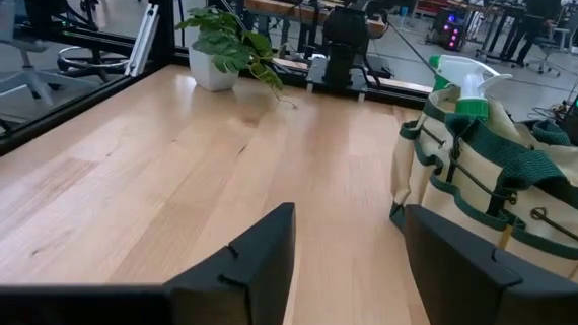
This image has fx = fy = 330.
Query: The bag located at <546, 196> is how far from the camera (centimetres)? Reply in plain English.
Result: Around 20.9 centimetres.
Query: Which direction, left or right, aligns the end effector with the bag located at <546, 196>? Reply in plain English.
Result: Confirmed: right.
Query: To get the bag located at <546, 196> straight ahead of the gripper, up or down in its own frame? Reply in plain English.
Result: It's down in the gripper's frame.
